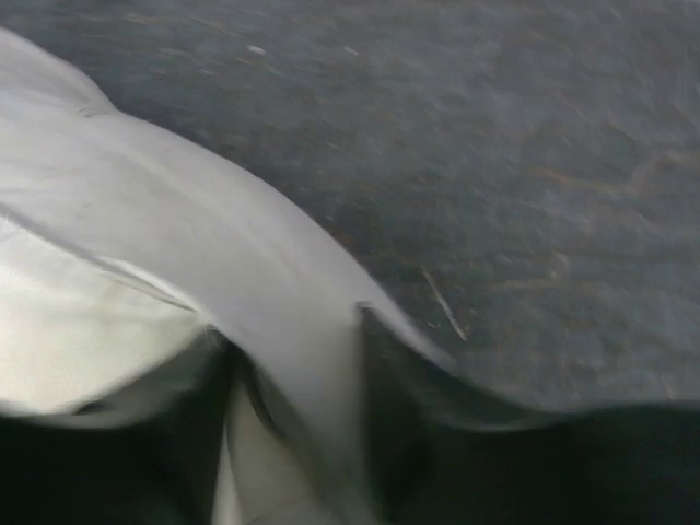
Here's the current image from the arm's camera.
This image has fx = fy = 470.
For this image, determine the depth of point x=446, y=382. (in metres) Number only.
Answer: 0.090
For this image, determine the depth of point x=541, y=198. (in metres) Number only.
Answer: 0.404
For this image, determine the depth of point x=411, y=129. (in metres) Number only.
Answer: 0.431
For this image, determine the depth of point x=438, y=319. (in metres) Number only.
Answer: 0.398
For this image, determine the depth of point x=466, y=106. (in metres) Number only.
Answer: 0.427
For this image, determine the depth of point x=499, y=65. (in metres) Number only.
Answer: 0.430
